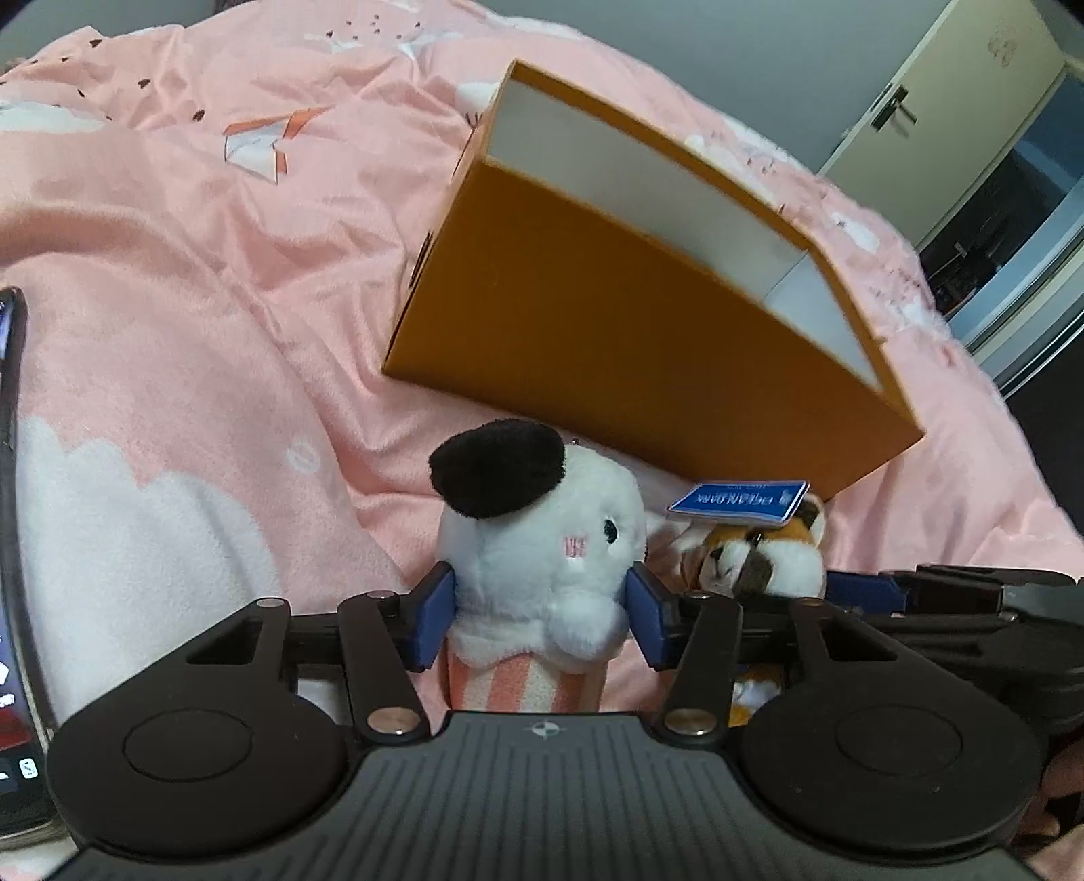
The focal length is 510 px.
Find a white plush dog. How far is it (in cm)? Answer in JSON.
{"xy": [543, 549], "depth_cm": 12.7}
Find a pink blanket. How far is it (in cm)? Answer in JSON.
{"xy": [170, 272], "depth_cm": 13.3}
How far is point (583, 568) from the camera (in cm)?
12.8
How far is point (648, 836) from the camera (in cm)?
4.2
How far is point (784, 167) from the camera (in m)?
0.794
